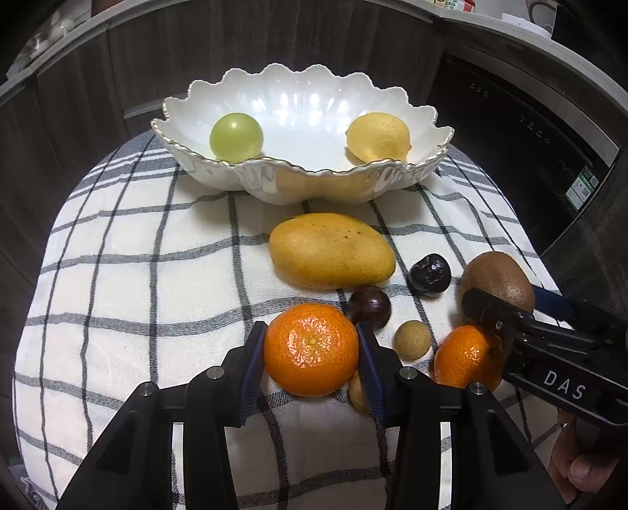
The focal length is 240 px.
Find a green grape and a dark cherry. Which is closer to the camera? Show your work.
Green grape: pixel (236, 139), depth ≈ 16.9 cm
Dark cherry: pixel (369, 303), depth ≈ 12.5 cm
Depths: 12.5 < 16.9
Closer to the camera: dark cherry
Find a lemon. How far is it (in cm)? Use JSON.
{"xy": [376, 135], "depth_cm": 18.3}
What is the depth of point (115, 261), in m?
0.141
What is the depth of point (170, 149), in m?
0.125
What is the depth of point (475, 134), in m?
0.450
